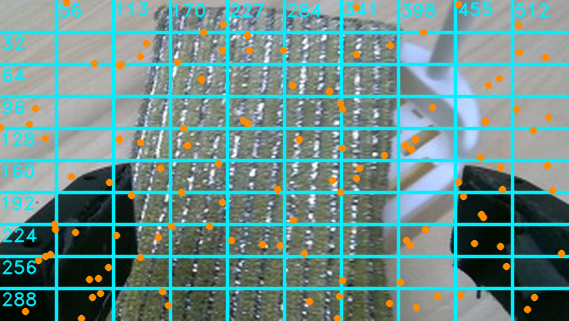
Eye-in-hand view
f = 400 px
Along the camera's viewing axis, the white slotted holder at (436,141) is 14.9 cm out.
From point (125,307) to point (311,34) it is 10.9 cm.
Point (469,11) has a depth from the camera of 11.9 cm.
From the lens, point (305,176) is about 12.8 cm away.
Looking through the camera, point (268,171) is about 12.9 cm away.
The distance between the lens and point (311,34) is 14.6 cm.
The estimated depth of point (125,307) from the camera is 10.5 cm.
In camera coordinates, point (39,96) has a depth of 18.7 cm.
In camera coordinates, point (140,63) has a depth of 19.2 cm.
